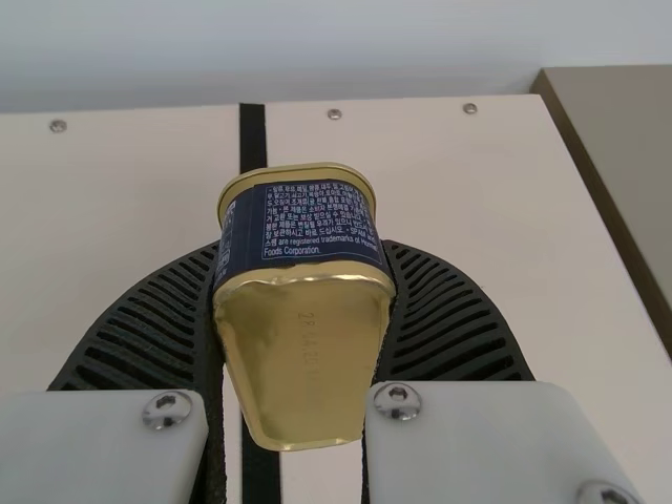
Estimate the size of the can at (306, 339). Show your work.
Actual size ≈ 8.4 cm
Opposite edges: (292, 166), (316, 447)
Apparent size = √((316 − 292)² + (447 − 166)²) = 282 px
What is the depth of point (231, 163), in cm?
36.4
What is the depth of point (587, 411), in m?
0.284
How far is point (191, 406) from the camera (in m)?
0.062
